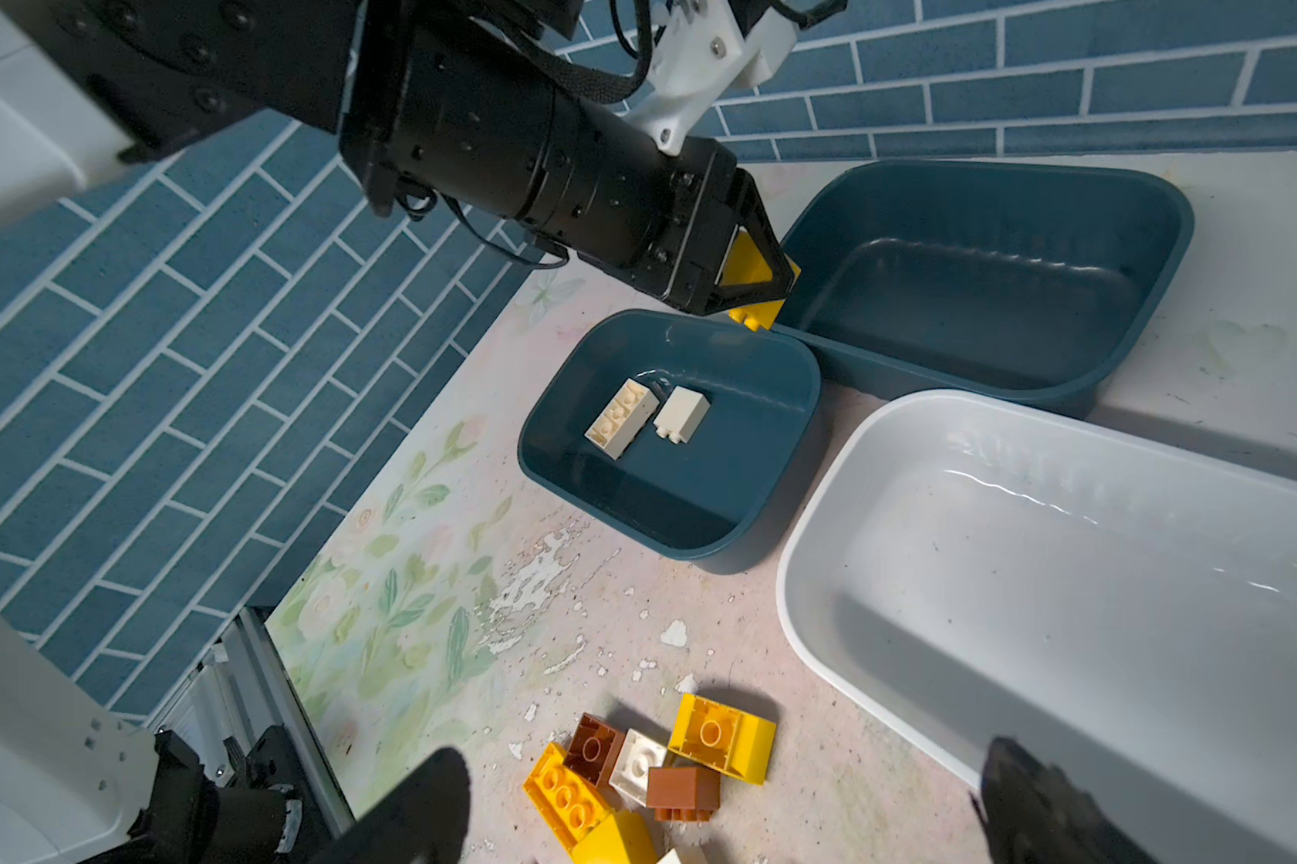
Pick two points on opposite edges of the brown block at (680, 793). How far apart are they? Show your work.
True size ≈ 4.2 cm
Edges: (647, 792), (720, 795)
Size in pixels = √((720 − 647)² + (795 − 792)²) = 73 px
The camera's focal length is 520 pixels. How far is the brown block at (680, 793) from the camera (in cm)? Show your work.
Distance from the camera = focal length × true size / size in pixels = 520 × 4.2 / 73 = 29.9 cm
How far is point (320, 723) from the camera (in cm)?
48.0
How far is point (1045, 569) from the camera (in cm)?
28.7
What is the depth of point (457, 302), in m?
0.708
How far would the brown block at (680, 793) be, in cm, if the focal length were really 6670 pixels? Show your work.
Distance from the camera = focal length × true size / size in pixels = 6670 × 4.2 / 73 = 383.8 cm
